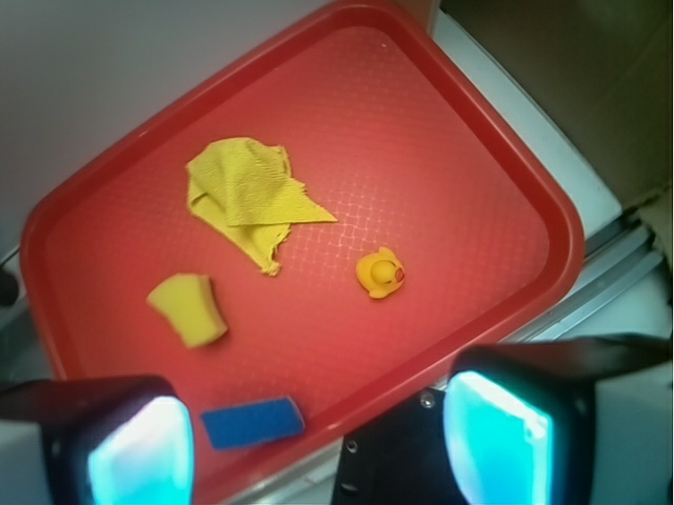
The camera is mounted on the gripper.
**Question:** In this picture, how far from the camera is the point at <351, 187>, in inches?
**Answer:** 10.8 in

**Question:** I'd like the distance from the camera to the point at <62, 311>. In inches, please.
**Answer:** 11.7 in

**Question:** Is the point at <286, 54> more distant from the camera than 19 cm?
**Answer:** yes

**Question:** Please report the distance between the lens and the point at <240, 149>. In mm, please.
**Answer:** 249 mm

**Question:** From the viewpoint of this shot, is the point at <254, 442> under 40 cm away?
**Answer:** yes

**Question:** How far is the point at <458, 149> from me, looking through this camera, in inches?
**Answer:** 10.5 in

